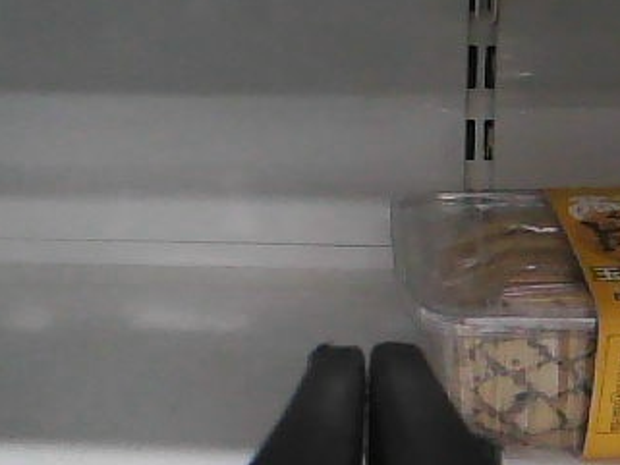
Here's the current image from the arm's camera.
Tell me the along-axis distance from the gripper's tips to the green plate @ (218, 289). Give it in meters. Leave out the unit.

not found

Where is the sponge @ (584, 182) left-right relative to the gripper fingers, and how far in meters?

not in the image

